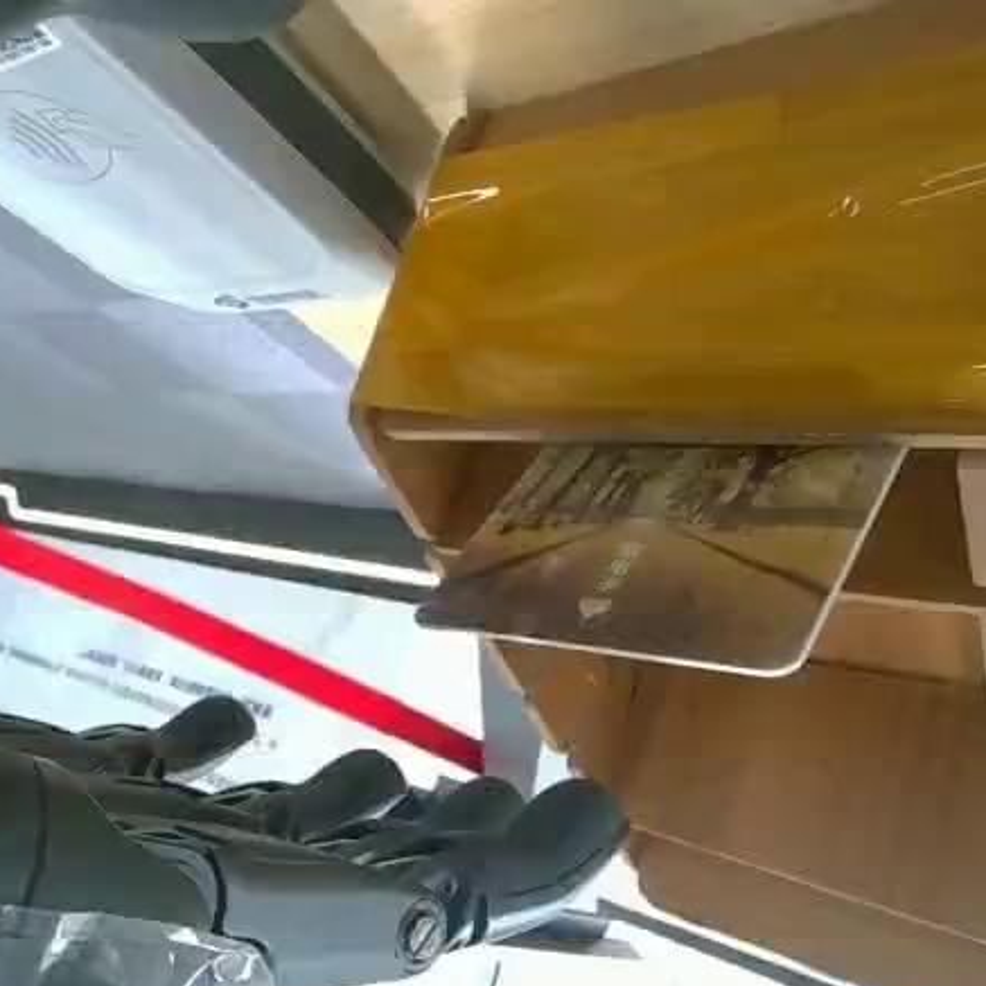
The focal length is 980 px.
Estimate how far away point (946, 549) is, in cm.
13.8
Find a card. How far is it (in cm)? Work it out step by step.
Pixel: (666, 556)
Opposite edges: (447, 559), (854, 559)
Apparent size = 854 - 447 = 407 px
True size ≈ 5.5 cm
Depth = focal length · true size / apparent size = 980 · 5.5 / 407 = 13.2 cm
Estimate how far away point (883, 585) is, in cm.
14.0
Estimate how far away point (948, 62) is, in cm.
12.9
